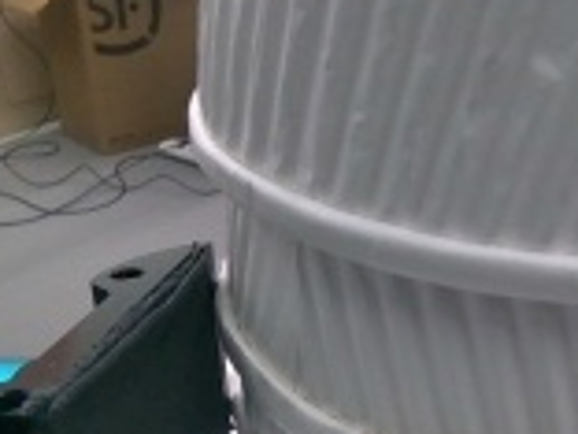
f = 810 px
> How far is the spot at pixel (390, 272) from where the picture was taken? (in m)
0.060 metres.
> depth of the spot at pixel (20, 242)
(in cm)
215.1 centimetres.
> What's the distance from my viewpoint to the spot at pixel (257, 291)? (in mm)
78 millimetres.
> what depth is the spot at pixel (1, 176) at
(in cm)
254.3 centimetres.
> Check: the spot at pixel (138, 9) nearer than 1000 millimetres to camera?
No.
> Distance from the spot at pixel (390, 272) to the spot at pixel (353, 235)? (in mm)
4 millimetres.
